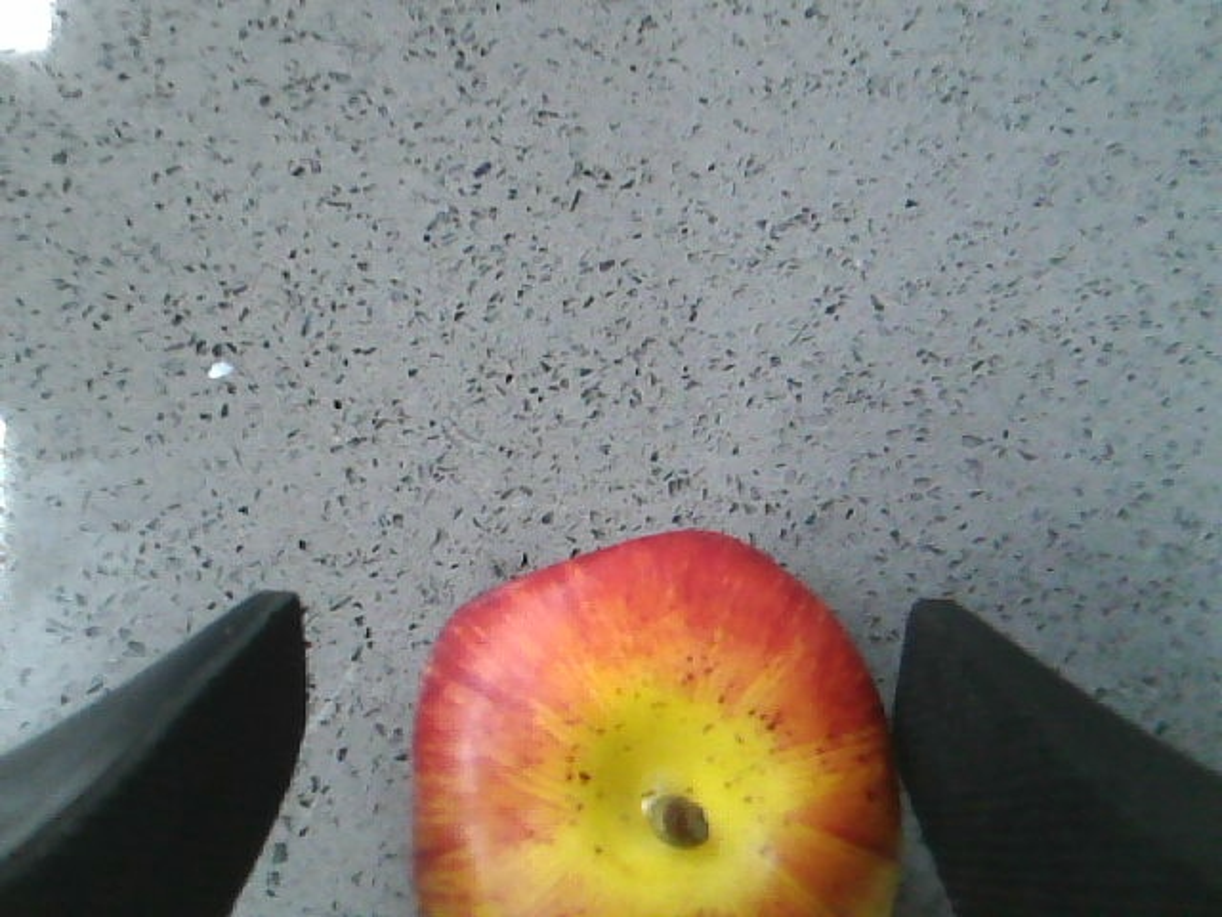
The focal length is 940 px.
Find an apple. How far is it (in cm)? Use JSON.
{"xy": [652, 736], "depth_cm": 12.3}
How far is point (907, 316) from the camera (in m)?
0.216
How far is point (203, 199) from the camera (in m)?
0.202
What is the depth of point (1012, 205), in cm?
22.8
